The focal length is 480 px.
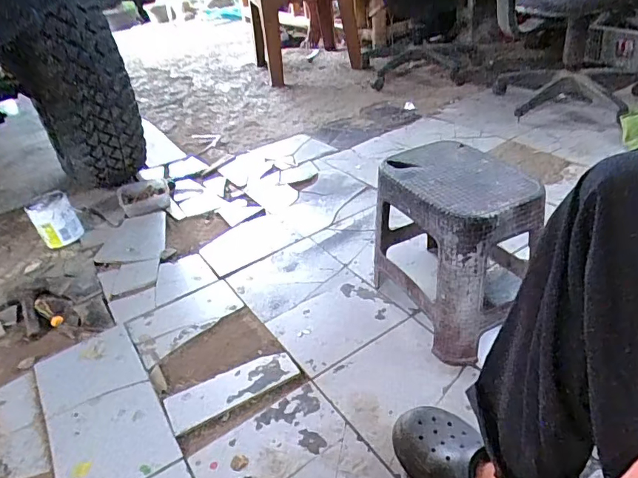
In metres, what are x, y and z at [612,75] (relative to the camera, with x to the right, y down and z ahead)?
(1.135, -0.631, 1.850)

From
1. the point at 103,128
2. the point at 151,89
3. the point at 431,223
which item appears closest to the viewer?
the point at 431,223

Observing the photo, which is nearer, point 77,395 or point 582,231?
point 582,231

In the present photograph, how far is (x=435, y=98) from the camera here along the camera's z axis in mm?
1953

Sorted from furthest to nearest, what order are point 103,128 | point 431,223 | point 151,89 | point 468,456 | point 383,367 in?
point 151,89
point 103,128
point 383,367
point 431,223
point 468,456

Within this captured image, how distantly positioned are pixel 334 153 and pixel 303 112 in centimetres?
44.5

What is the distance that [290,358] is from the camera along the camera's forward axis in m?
0.94

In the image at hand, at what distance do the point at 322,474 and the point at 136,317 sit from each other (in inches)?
22.66

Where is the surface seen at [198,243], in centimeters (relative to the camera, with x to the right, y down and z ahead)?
(-33.2, 1.3, 131.8)

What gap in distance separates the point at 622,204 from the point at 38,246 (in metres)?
1.45

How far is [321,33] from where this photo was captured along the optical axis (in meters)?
2.60

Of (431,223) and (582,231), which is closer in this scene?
(582,231)

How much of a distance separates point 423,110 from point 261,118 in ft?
2.20

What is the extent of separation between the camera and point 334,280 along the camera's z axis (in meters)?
1.12

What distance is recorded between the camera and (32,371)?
3.193 ft

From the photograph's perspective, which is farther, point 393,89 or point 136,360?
point 393,89

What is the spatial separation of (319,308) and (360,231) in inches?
11.79

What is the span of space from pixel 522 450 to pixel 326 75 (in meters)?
2.15

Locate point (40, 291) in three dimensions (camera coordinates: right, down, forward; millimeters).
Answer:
(-688, 129, 1181)

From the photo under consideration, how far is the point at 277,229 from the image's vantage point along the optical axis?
131.7 cm

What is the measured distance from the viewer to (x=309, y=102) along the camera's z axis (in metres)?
2.13

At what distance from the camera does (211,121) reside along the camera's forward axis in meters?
2.12

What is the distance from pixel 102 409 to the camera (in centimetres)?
88.9
